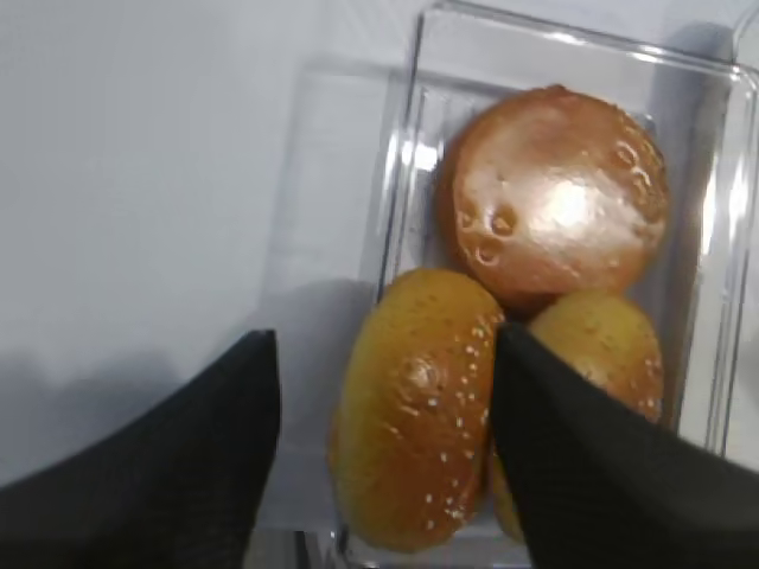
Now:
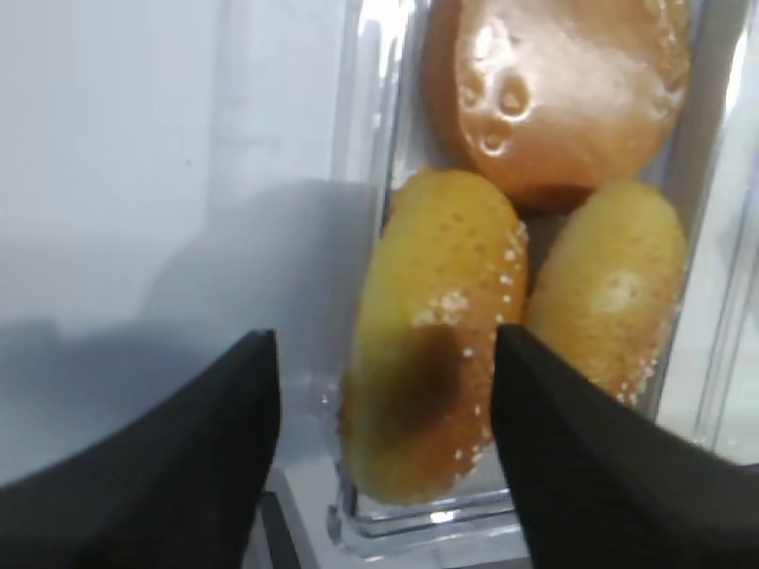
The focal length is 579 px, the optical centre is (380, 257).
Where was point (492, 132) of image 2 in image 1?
[486, 247]
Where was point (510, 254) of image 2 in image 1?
[479, 332]
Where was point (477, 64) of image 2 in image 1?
[472, 195]
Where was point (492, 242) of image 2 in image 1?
[461, 319]
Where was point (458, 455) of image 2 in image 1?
[428, 499]
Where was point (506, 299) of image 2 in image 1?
[473, 367]
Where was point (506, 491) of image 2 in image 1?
[493, 567]
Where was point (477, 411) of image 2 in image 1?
[444, 459]
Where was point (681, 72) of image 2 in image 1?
[658, 207]
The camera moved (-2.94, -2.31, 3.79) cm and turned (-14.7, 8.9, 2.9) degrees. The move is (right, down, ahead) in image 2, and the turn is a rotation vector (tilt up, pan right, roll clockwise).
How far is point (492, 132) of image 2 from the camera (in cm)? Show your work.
Same point in image 1: (486, 247)
Lens distortion: small
Corrected for the turn = (486, 247) rotated by (14.7, -8.9, -2.9) degrees = (392, 92)
Disparity in x = 392 - 492 = -100 px
Pixels from centre = 392 - 380 = 12 px
Depth = (focal length * move right - pixels from centre * move ahead) / disparity = (579 * (-2.94) - 12 * 3.79) / (-100) = (-1702.26 - 45.48) / (-100) = -1747.74 / (-100) = 17.5 cm
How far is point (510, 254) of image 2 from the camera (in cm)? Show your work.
Same point in image 1: (479, 332)
Lens distortion: small
Corrected for the turn = (479, 332) rotated by (14.7, -8.9, -2.9) degrees = (388, 180)
Disparity in x = 388 - 510 = -122 px
Pixels from centre = 388 - 380 = 8 px
Depth = (focal length * move right - pixels from centre * move ahead) / disparity = (579 * (-2.94) - 8 * 3.79) / (-122) = (-1702.26 - 30.32) / (-122) = -1732.58 / (-122) = 14.2 cm
